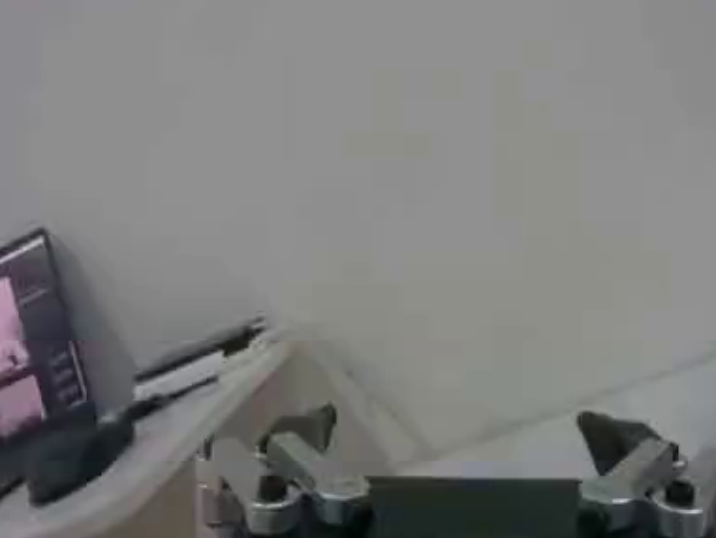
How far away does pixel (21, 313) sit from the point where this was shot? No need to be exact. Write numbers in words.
eighty-four centimetres
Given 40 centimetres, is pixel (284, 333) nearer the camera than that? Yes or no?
no
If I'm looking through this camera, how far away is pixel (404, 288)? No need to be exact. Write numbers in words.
seventy-two centimetres
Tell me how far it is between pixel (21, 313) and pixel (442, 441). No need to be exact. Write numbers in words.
fifty-six centimetres
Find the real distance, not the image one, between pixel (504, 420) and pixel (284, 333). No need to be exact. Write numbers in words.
twenty-eight centimetres
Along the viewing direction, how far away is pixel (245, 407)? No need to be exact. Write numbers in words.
eighty-one centimetres
